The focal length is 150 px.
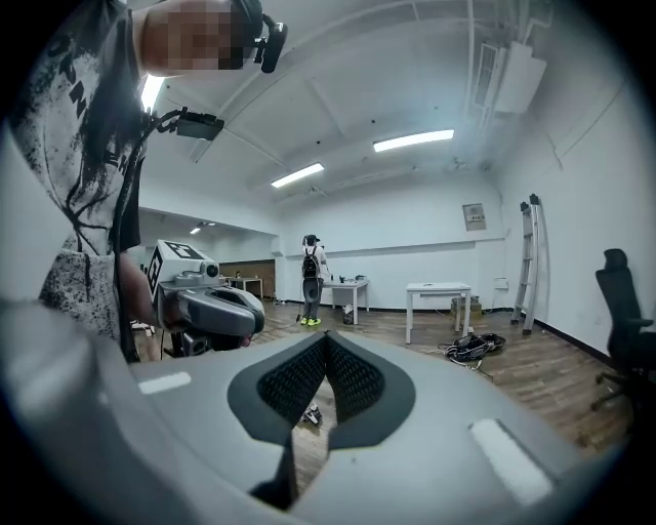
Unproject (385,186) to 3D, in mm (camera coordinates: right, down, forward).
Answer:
(1311, -1636, 3241)

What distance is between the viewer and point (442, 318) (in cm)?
242.3

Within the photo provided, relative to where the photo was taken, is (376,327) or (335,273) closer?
(376,327)

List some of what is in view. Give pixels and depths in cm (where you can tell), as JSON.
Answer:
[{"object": "table", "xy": [439, 296]}, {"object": "person", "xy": [311, 267], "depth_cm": 290.1}]

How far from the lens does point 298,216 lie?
4.419 m

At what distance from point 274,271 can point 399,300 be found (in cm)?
385.1

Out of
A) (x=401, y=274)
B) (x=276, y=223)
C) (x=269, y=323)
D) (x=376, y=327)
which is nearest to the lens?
(x=376, y=327)

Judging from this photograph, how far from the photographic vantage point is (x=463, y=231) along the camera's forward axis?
2486mm

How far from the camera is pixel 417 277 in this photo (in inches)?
117.17

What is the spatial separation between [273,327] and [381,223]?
121.26 inches

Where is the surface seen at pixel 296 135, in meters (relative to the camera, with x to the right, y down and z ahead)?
(-0.576, -2.211, 2.359)

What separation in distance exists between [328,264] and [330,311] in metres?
1.193

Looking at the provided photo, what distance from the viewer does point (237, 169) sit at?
3060mm

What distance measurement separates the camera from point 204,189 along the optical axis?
2.716m

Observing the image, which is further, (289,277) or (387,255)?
(289,277)

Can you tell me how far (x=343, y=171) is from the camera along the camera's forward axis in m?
3.317

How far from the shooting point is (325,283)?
3390 millimetres

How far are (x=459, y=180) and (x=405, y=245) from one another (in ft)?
6.078
